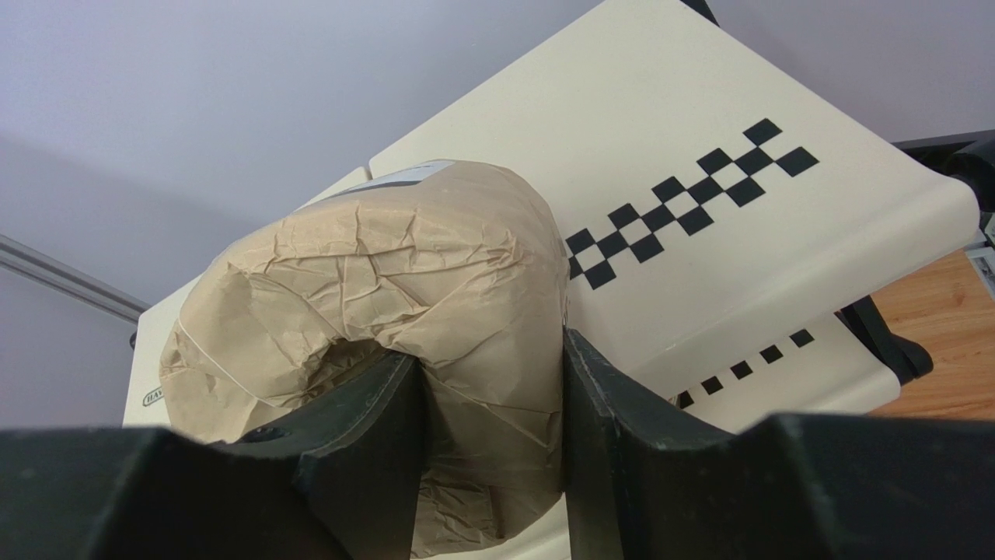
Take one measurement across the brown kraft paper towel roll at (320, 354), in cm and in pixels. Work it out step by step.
Real size ≈ 10.4 cm
Endpoints: (165, 349), (559, 362)
Size in the image = √((559 - 165)² + (362 - 349)²) = 394 px
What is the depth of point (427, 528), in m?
0.133
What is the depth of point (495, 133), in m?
0.328
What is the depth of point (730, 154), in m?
0.237
